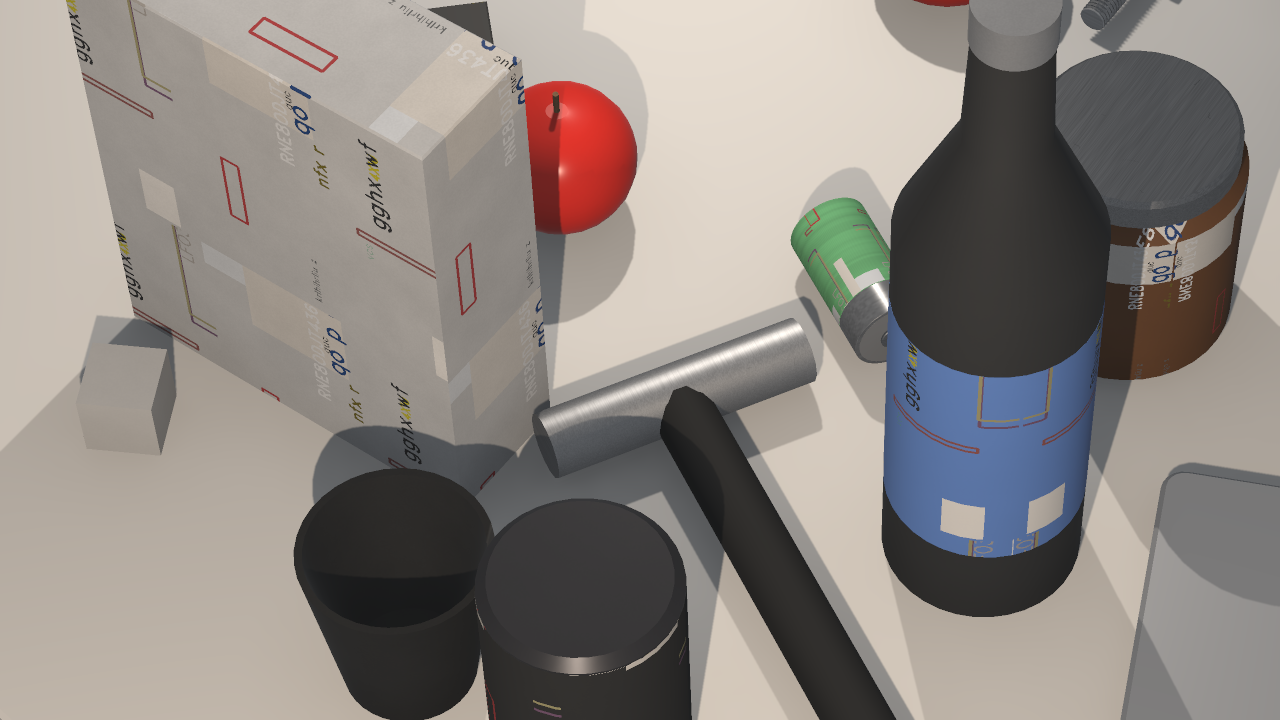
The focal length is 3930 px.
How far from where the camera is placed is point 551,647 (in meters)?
1.350

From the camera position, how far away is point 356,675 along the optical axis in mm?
1438

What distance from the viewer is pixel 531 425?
1.536 m

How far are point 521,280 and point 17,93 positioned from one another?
0.993 ft

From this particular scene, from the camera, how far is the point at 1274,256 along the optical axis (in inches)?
62.37

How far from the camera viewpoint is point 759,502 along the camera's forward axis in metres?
1.489

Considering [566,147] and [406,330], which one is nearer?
[406,330]

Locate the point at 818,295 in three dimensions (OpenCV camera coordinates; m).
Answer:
(0.072, -0.026, 1.579)

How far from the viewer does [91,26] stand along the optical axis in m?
1.436

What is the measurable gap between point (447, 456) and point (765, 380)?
0.426 ft

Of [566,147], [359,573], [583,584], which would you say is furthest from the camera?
[566,147]

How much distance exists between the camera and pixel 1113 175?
4.827 feet

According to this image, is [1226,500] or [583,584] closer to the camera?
[583,584]

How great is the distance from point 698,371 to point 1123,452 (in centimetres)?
16.8

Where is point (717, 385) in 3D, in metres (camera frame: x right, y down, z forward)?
(0.030, 0.010, 1.524)

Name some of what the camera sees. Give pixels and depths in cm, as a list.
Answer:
- box (330, 212): 142.0 cm
- bottle (994, 335): 134.5 cm

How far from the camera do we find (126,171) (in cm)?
149.9

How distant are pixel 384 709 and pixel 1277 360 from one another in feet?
1.254
